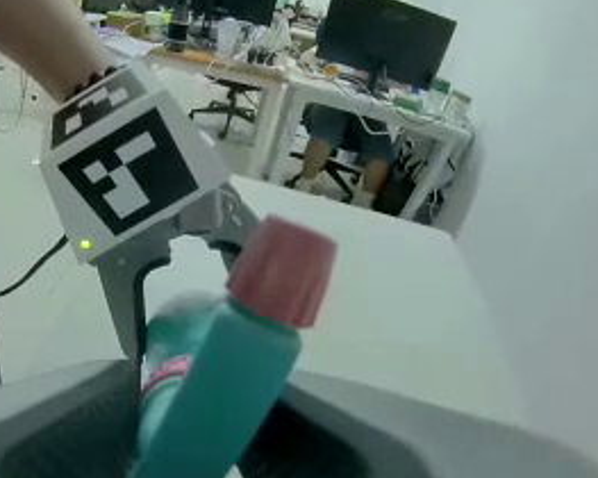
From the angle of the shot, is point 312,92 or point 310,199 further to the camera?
point 312,92

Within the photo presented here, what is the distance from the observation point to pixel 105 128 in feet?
0.40

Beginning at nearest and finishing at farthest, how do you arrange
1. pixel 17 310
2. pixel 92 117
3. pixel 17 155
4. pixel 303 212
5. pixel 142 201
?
1. pixel 92 117
2. pixel 142 201
3. pixel 303 212
4. pixel 17 310
5. pixel 17 155

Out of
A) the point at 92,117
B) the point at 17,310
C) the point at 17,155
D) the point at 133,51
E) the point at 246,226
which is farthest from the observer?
the point at 17,155

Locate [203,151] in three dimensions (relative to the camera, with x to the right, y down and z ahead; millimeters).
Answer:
(-42, -40, 148)

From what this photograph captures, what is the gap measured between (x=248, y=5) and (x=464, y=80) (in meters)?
1.25

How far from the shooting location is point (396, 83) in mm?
1656

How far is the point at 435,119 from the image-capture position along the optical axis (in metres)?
1.56

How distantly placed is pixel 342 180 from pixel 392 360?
188.0 cm

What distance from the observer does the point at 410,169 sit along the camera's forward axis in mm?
1909

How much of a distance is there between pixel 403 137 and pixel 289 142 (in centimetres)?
85.7

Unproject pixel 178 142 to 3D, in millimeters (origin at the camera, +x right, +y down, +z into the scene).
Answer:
(-52, -42, 139)

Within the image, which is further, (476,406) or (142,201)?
(476,406)

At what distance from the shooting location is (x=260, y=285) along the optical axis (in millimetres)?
72

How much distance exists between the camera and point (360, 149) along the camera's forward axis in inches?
78.26

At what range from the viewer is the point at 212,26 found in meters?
1.39

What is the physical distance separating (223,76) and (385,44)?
76.8 centimetres

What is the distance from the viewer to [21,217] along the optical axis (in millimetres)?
1212

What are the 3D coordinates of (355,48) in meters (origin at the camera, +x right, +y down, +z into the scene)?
(0.301, -0.860, 1.489)

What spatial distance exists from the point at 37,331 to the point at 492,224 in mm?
1874

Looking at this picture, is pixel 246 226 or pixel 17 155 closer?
pixel 246 226

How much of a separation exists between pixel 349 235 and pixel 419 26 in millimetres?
1344

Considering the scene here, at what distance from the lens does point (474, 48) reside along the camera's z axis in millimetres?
1746
